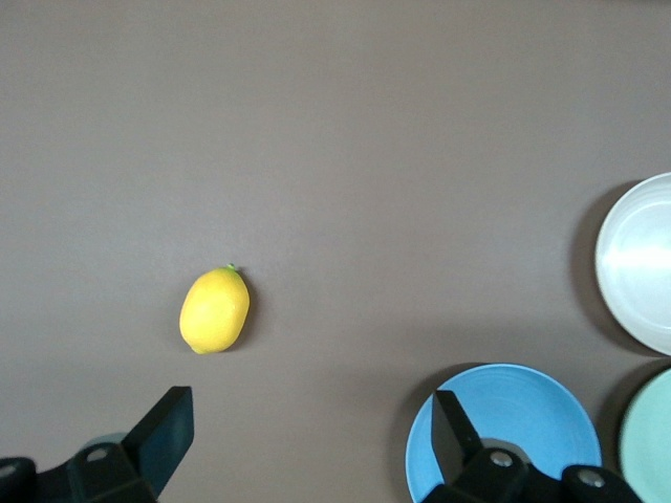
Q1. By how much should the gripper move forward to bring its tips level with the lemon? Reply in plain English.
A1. Still 0.222 m.

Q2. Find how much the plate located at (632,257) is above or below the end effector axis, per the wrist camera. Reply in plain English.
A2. A correction of 0.037 m up.

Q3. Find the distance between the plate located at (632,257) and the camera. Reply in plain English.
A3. That's 0.440 m.

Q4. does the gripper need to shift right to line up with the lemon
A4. no

